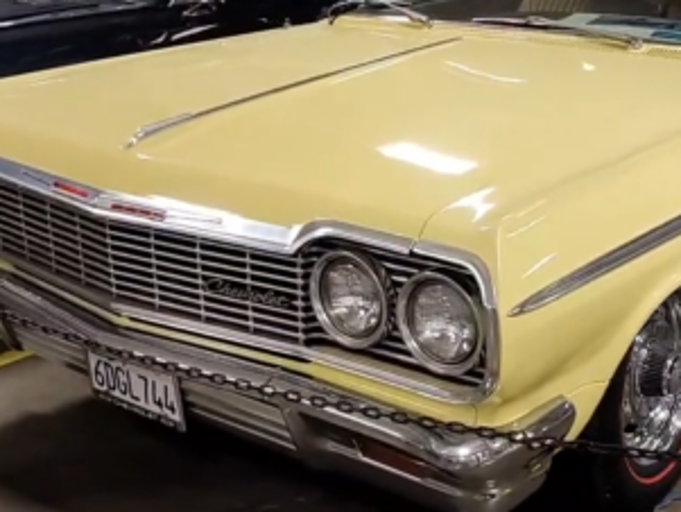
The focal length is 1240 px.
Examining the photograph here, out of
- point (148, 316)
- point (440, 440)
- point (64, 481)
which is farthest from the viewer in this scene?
point (64, 481)

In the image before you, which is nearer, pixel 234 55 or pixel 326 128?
pixel 326 128

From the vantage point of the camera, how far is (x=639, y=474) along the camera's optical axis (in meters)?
2.98

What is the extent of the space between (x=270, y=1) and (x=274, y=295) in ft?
11.4

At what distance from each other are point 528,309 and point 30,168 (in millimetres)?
1282

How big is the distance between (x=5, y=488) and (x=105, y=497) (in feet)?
0.95

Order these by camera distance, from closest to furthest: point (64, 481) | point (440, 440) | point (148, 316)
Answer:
point (440, 440)
point (148, 316)
point (64, 481)

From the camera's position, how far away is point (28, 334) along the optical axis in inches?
117

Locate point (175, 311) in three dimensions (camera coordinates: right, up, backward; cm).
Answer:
(-35, -12, -266)

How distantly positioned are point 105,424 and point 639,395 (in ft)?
5.27

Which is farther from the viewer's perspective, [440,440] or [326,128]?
[326,128]

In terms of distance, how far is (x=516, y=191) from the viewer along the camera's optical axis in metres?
2.35

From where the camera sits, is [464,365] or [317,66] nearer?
[464,365]

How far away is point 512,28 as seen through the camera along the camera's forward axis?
12.2 ft

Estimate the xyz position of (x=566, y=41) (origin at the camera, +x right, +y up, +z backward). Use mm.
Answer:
(658, 622, -3550)

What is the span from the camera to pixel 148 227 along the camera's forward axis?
8.51 feet

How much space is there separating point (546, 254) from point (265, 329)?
61cm

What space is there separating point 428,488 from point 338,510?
0.88 metres

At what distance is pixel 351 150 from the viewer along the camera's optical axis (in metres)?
2.61

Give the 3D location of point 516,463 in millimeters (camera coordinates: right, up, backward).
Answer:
(328, -383, -2291)

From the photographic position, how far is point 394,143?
2.65 meters

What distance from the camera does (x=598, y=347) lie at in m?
2.41

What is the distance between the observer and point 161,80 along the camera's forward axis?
333cm
